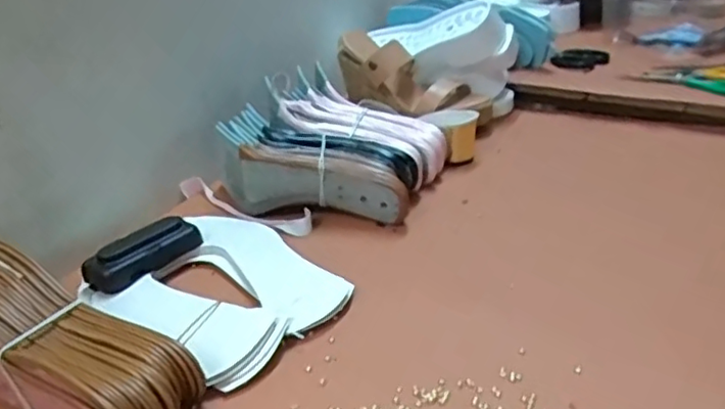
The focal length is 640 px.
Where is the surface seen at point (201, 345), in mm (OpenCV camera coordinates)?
(-123, 108, 488)

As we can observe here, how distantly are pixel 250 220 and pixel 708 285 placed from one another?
1.730 feet

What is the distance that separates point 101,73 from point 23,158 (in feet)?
0.397

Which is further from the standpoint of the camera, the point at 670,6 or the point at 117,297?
the point at 670,6

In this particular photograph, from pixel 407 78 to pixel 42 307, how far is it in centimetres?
57.1

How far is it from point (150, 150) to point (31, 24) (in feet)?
0.570

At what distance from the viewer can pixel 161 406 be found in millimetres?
411

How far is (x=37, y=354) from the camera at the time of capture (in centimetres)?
43.0

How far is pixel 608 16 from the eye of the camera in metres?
1.058

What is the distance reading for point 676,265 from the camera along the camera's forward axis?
75.9 centimetres

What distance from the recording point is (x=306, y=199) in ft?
2.179

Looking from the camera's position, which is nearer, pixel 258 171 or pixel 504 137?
pixel 258 171

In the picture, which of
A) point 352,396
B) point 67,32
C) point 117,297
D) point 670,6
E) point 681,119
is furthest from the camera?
point 670,6

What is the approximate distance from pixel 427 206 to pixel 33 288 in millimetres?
376

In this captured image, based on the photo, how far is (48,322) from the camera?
0.460 meters

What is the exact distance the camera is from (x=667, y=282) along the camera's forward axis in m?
0.760

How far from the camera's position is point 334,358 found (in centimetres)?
48.4

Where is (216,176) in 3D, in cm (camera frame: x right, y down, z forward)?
(-17.2, -3.3, 75.2)

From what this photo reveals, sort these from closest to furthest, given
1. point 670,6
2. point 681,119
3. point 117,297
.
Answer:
point 117,297, point 681,119, point 670,6

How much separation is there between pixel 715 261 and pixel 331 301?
0.489 m

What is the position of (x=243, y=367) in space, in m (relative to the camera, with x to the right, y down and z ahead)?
(-0.088, 0.120, 0.471)

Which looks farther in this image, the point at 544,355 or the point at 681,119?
the point at 681,119

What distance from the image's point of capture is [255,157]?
25.36 inches
